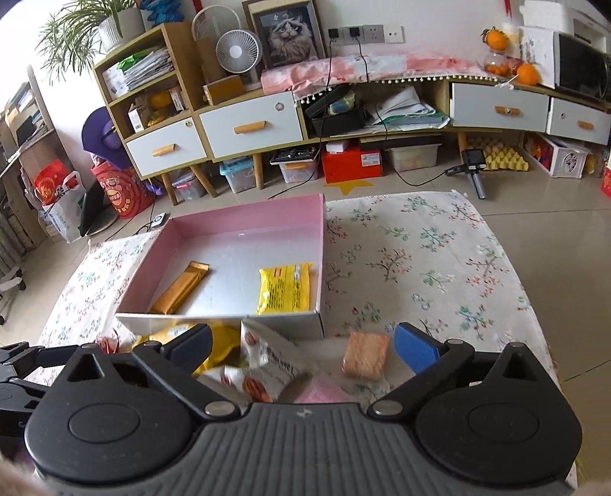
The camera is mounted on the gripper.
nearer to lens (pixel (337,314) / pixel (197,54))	Pixel (337,314)
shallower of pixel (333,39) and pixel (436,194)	Pixel (436,194)
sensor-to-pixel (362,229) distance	15.1 inches
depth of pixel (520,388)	2.0 inches
